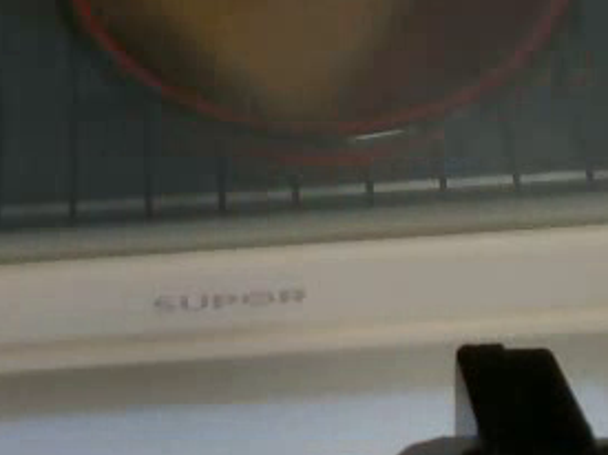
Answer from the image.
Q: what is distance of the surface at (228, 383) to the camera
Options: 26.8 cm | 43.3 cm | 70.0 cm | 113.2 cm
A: 43.3 cm
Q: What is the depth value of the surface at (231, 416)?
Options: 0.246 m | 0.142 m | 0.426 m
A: 0.426 m
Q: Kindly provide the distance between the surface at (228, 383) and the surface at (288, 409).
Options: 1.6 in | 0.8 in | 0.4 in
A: 0.8 in
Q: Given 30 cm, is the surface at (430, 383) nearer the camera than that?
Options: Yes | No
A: No
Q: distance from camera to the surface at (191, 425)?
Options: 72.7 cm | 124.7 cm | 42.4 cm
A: 42.4 cm
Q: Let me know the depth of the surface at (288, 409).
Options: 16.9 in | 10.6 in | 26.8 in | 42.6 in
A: 16.9 in
